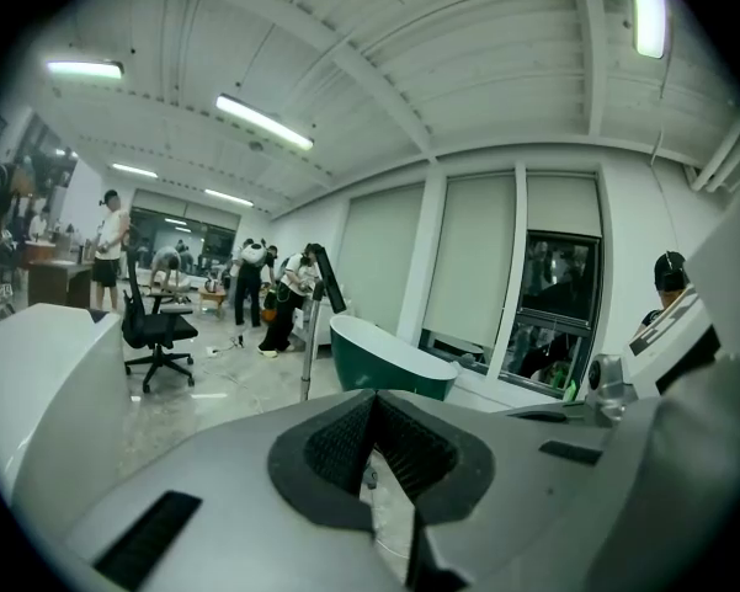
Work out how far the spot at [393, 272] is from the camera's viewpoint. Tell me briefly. About 2.39 metres.
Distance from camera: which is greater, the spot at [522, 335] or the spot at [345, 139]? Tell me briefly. the spot at [345, 139]
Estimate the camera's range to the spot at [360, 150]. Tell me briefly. Somewhere near 2.24 metres.
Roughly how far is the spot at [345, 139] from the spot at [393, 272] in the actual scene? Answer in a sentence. My estimate is 1.91 metres.
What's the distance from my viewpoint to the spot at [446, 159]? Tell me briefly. Close to 1.82 metres.
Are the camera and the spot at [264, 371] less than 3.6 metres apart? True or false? true
